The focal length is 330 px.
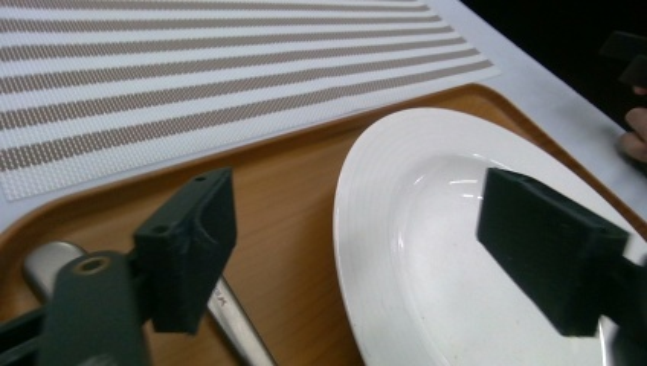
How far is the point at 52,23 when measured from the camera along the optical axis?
0.622 ft

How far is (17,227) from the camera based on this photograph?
0.359 feet

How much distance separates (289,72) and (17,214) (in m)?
0.176

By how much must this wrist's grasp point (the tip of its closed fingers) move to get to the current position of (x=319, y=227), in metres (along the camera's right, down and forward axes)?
(-0.012, 0.021, 0.056)

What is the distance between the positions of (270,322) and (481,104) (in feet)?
0.930

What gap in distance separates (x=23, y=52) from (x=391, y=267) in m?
0.213

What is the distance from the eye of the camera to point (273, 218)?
16.1cm

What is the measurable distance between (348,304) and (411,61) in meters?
0.282

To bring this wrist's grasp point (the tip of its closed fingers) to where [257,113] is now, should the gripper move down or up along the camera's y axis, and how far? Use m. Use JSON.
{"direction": "up", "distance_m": 0.045}

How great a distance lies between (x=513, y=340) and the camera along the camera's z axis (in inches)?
6.47

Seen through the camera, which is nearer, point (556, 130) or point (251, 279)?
point (251, 279)

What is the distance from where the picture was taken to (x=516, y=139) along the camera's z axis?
0.228 m

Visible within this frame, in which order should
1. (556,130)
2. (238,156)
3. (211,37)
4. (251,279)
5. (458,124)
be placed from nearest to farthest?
1. (251,279)
2. (238,156)
3. (458,124)
4. (211,37)
5. (556,130)

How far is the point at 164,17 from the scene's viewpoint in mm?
229

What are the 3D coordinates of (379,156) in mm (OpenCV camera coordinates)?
(28, -13, 166)

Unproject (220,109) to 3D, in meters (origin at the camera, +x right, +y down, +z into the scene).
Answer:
(-0.061, -0.044, 0.197)

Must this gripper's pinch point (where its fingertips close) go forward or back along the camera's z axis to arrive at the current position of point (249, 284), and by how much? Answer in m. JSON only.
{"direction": "forward", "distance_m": 0.027}

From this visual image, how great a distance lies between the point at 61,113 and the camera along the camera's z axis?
0.158 metres

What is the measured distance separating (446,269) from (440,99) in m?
0.163

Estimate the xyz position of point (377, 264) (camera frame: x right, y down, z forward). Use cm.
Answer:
(2.2, 3.2, 13.2)

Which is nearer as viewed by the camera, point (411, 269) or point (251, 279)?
point (251, 279)

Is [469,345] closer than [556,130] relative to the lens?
Yes

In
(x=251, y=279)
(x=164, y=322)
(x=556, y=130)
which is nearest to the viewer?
(x=164, y=322)

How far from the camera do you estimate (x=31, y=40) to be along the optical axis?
17.7 cm

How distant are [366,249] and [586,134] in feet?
1.245

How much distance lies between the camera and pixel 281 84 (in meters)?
0.232

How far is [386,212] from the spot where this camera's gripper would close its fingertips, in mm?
47
